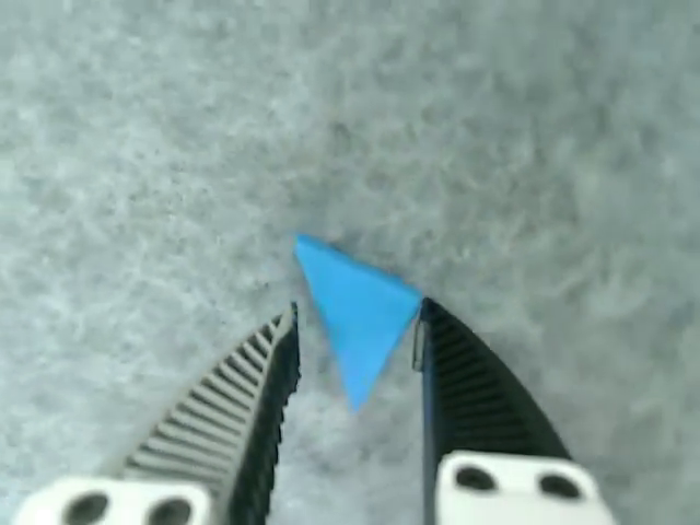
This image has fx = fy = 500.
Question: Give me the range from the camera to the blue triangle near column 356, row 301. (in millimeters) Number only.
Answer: 116

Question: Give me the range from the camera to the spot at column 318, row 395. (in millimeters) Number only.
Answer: 128

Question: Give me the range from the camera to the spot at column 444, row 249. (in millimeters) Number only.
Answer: 116

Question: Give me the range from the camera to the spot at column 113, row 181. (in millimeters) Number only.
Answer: 109

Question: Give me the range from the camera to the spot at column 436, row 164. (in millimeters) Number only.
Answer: 109

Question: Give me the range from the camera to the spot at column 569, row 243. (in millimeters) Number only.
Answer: 115

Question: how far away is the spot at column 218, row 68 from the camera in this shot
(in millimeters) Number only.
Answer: 102

